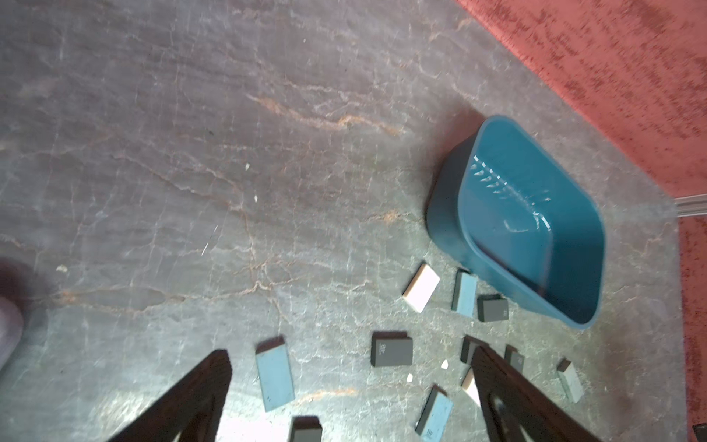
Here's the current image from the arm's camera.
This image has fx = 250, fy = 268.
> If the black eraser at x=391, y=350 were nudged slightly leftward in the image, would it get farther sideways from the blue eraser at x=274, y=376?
no
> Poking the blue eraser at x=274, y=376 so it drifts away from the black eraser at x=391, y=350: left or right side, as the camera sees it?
right
